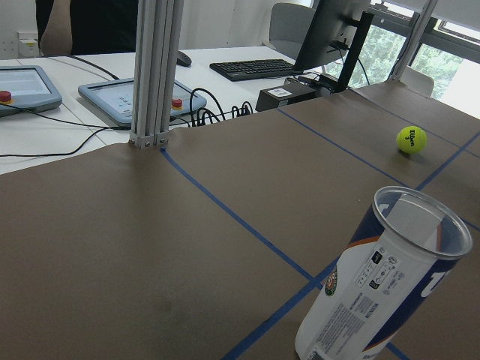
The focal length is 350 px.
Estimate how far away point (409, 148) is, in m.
0.858
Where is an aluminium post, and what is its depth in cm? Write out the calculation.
Position in the image: (156, 72)
Edge pixels: (135, 72), (175, 75)
Size in the image = √((175 - 135)² + (75 - 72)²) = 40 px
True size ≈ 6.5 cm
Depth = focal length · true size / size in the image = 350 · 6.5 / 40 = 56.9 cm
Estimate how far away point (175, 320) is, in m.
0.383
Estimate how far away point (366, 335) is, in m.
0.296
